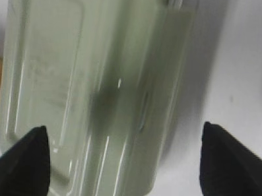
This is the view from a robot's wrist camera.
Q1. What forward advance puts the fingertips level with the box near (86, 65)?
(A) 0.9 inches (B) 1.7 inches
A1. (B) 1.7 inches

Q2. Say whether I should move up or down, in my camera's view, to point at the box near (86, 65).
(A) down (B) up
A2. (B) up

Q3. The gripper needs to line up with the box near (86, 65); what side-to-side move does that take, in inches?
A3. 0.7 inches to the left

